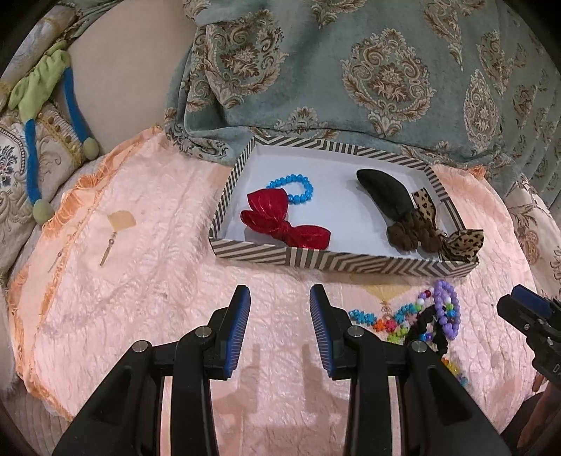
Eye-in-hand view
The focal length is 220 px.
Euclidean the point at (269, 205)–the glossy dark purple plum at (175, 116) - No glossy dark purple plum in this image.
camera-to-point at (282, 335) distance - 18 centimeters.
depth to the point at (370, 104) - 34 centimeters.
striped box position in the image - (345, 261)
